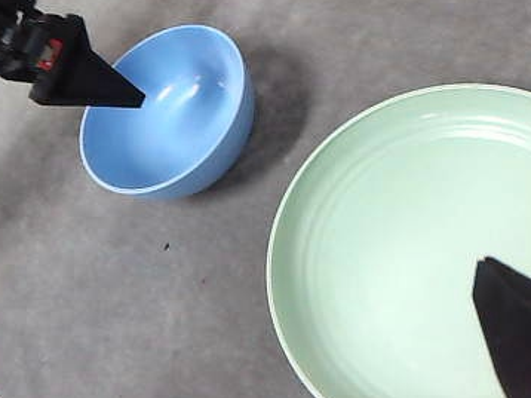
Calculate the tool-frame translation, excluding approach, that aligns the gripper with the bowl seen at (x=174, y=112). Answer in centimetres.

4.2 left, then 11.1 down

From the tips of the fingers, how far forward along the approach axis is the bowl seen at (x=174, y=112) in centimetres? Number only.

38.5

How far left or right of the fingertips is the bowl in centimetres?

4.2 left

